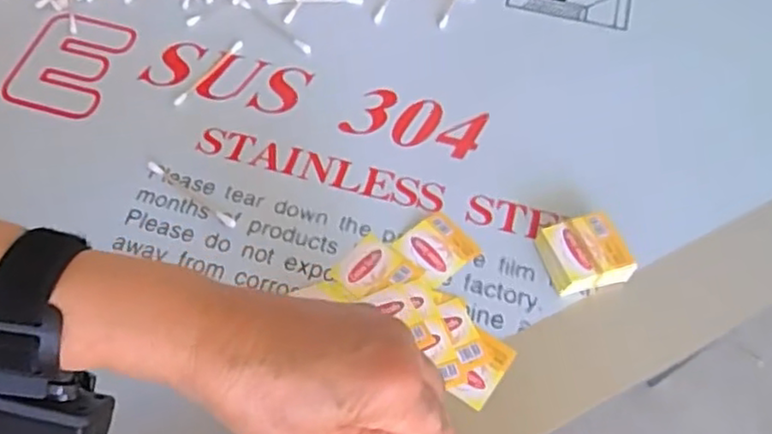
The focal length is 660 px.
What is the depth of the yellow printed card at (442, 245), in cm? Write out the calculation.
Endpoints: (413, 225), (459, 271)
Actual size ≈ 4.0 cm
Size in the image = √((459 − 413)² + (271 − 225)²) = 65 px
Distance from the camera = focal length × actual size / size in the image = 660 × 4.0 / 65 = 40.6 cm
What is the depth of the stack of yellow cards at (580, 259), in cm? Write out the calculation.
Endpoints: (546, 269), (624, 240)
Actual size ≈ 5.1 cm
Size in the image = √((624 − 546)² + (269 − 240)²) = 83 px
Distance from the camera = focal length × actual size / size in the image = 660 × 5.1 / 83 = 40.6 cm
